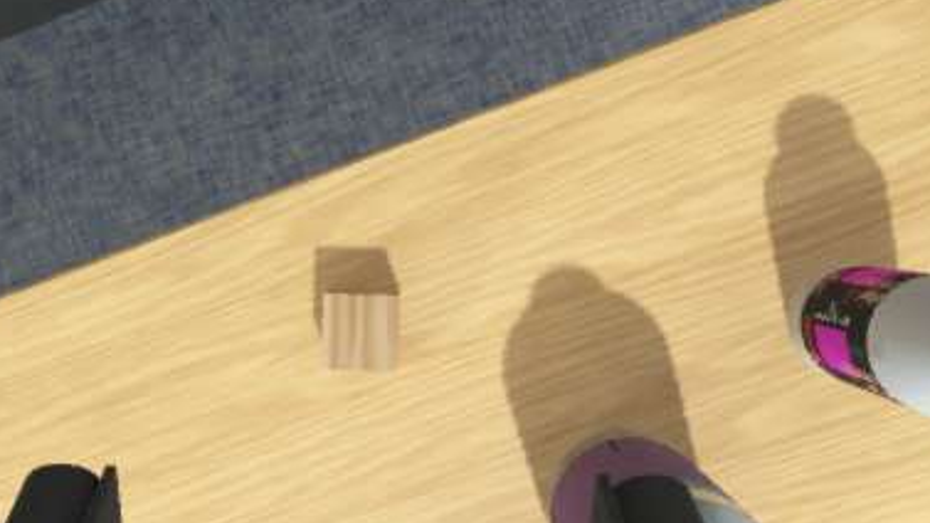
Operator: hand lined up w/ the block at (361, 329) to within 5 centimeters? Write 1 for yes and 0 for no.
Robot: 0
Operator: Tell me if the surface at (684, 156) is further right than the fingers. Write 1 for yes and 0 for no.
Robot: 1
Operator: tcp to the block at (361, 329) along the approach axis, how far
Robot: 9.0 inches.
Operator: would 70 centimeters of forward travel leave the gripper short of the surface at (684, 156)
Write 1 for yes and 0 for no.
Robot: 0
